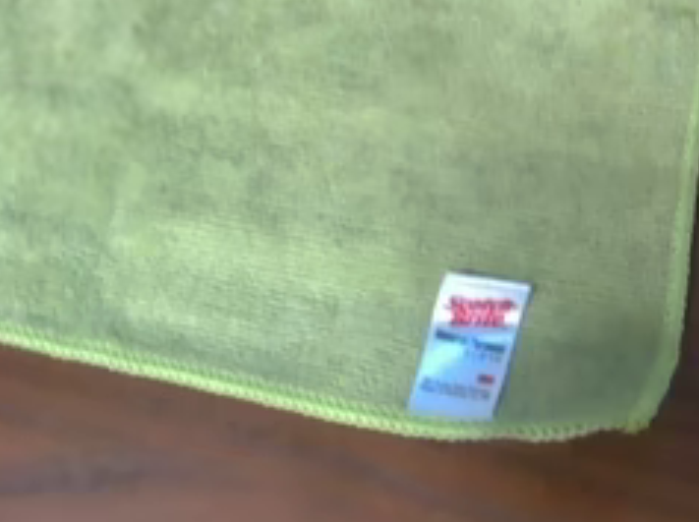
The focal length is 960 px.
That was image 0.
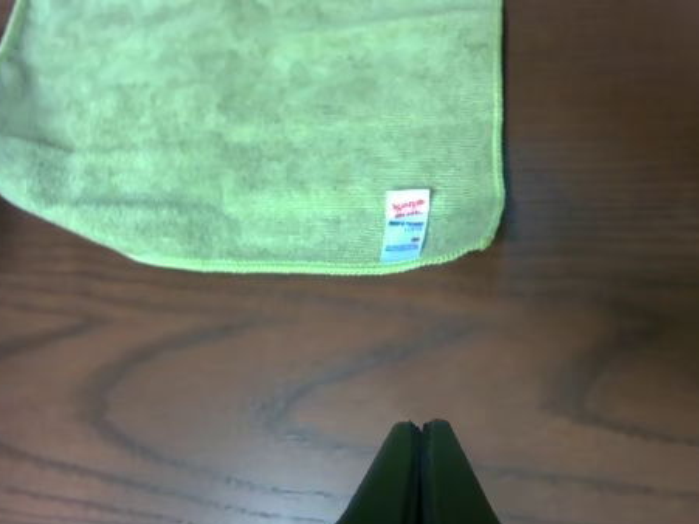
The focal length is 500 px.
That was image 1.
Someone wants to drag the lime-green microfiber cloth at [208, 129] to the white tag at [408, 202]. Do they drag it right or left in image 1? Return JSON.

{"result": "right"}

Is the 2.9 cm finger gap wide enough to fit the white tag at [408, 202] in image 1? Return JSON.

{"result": true}

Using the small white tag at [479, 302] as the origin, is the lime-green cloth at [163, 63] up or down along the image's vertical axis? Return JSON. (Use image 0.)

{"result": "up"}

